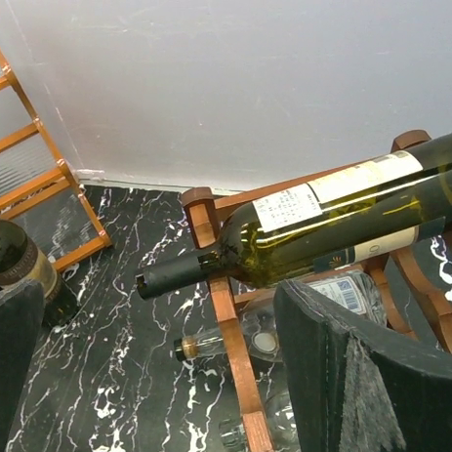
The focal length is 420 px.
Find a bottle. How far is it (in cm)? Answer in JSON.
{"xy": [406, 195], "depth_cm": 30.9}
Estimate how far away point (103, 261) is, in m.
0.704
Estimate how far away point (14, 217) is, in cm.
77.6
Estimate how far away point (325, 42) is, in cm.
50.8
